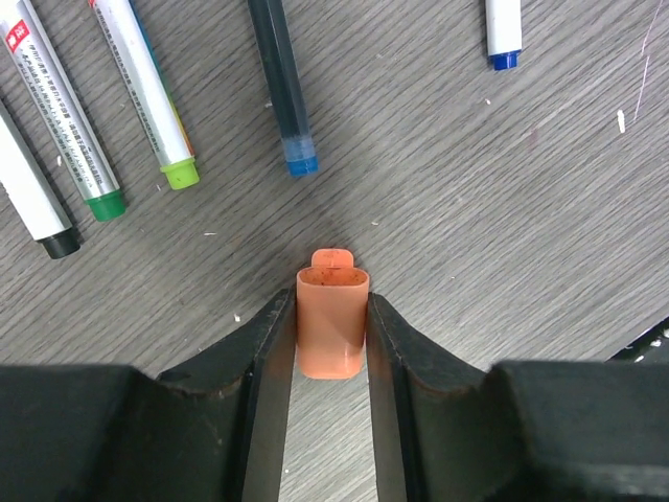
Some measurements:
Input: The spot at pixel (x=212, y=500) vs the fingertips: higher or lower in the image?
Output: Lower.
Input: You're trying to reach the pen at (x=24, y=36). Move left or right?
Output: Left.
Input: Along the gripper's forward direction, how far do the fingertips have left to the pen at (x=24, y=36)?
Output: 3 cm.
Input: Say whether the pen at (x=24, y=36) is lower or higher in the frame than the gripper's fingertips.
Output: Higher.
